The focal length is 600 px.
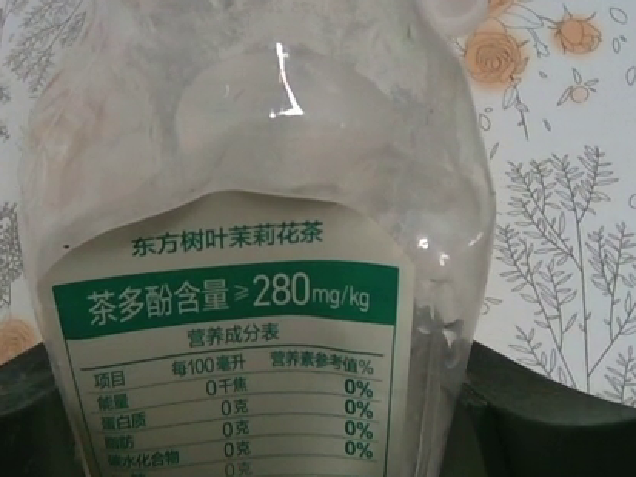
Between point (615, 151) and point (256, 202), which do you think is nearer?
point (256, 202)

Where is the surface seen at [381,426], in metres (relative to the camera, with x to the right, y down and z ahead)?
(0.008, 0.025, 0.083)

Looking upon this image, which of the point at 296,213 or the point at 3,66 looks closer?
the point at 296,213

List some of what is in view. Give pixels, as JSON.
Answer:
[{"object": "colourless bottle", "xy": [253, 150]}]

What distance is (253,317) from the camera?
0.075 metres

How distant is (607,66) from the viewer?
11.41 inches

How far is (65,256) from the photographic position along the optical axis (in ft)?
0.233

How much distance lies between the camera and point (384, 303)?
0.077m

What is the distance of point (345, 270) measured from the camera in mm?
75

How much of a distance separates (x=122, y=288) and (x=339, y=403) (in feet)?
0.105

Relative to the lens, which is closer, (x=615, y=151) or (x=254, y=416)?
(x=254, y=416)

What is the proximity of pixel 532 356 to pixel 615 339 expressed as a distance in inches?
1.35

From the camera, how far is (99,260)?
71 mm

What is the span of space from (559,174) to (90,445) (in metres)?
0.257

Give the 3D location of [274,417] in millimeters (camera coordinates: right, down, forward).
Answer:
(-6, 24, 80)

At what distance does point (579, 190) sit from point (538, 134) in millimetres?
32

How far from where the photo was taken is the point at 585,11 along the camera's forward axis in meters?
0.296

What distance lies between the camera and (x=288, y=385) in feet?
0.258
